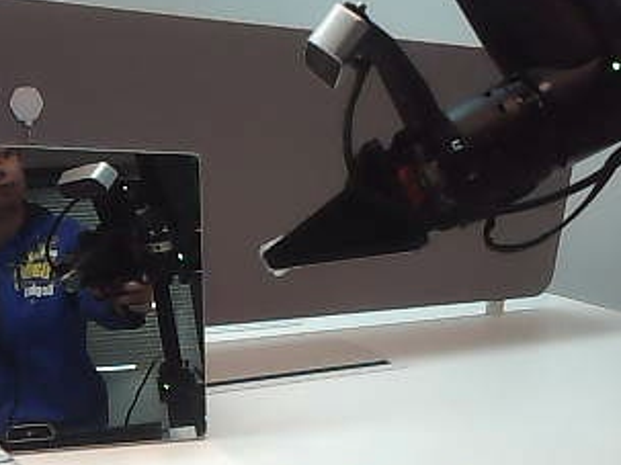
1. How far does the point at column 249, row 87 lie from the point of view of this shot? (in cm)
97.7 centimeters
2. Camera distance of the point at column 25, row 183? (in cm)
68.1 centimeters
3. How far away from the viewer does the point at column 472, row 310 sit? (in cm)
129.7 centimeters
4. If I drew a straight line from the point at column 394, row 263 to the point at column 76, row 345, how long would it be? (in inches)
21.4 inches
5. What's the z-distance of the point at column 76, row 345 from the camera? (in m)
0.693 meters
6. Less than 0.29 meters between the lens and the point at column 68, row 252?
no
